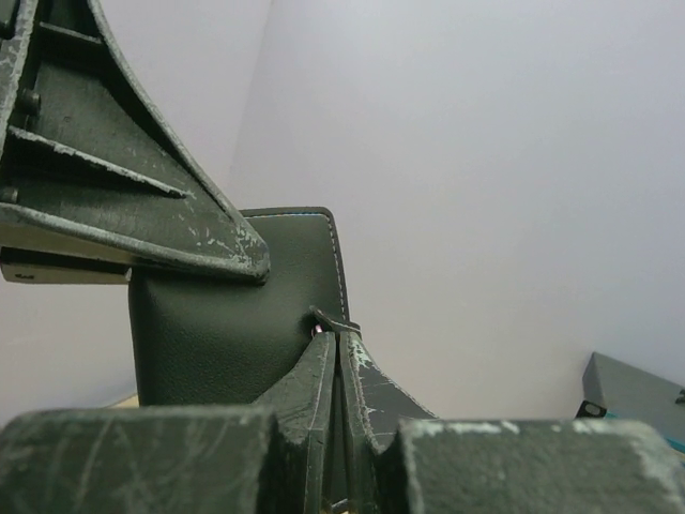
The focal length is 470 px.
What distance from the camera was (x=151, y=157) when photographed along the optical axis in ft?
0.479

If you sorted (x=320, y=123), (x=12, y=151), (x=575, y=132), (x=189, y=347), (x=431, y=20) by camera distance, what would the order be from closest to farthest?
(x=12, y=151) → (x=189, y=347) → (x=575, y=132) → (x=431, y=20) → (x=320, y=123)

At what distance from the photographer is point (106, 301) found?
71.0 centimetres

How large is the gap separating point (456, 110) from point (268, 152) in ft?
1.106

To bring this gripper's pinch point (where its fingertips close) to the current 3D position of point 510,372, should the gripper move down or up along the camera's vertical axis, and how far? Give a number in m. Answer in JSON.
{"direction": "down", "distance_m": 0.150}

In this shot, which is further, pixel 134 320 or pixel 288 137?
pixel 288 137

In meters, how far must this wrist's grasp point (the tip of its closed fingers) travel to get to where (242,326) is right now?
0.032

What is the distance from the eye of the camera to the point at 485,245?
70.7 centimetres

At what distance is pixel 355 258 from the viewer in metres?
0.794

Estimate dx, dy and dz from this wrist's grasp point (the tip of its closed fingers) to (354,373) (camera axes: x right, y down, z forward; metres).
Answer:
(0.004, -0.003, -0.047)

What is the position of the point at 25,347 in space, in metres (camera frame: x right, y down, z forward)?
(-0.418, 0.119, 0.607)

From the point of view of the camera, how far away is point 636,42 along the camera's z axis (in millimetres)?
601

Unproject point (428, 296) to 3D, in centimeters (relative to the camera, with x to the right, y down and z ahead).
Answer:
(13.9, 6.3, 75.0)

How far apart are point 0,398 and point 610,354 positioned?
0.832m

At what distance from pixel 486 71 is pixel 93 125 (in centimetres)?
65.4

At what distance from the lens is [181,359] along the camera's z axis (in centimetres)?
14.1

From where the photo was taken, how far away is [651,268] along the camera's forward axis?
2.044 feet

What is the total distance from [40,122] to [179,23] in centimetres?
61.7

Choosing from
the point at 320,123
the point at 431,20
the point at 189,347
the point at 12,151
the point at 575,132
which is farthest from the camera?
the point at 320,123

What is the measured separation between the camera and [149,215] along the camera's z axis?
14.0 centimetres

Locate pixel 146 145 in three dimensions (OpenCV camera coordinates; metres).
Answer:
(-0.062, -0.035, 0.146)

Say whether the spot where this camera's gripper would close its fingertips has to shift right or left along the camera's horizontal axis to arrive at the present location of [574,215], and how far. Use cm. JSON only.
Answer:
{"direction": "right", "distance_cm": 32.9}

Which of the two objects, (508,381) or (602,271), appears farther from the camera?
(508,381)

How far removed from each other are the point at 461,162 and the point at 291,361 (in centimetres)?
61.5

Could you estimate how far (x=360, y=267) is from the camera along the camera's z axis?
792 mm

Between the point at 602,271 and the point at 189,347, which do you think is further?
the point at 602,271

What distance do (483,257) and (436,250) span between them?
2.89 inches
